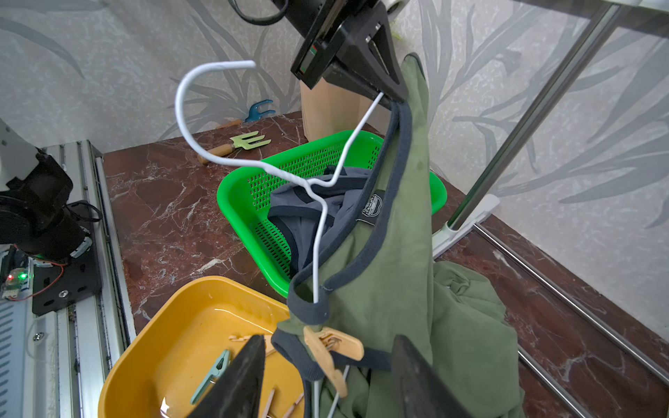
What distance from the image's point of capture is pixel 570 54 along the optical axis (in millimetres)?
251

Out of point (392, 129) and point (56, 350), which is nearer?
point (392, 129)

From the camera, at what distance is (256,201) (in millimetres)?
453

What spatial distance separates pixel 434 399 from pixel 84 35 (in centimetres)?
74.6

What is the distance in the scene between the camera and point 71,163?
505 millimetres

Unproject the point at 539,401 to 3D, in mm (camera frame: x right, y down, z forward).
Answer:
(297, 247, 326)

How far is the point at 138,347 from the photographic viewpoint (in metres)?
0.256

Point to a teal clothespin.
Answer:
[211,374]

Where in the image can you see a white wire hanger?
(318, 235)

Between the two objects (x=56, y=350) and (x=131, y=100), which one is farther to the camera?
(x=131, y=100)

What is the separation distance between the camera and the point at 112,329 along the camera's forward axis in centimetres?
31.8

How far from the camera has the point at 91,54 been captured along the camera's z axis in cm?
48.3

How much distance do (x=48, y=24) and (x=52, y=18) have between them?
0.013 m

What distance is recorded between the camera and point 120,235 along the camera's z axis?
41.1 centimetres

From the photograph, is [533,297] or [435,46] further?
[435,46]

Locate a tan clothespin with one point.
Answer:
(332, 347)

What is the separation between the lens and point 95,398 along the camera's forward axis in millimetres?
271

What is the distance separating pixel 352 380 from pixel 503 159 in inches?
13.23

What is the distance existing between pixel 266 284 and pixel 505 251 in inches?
18.82

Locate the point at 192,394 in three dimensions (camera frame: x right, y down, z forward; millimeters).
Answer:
(-160, 205, 280)
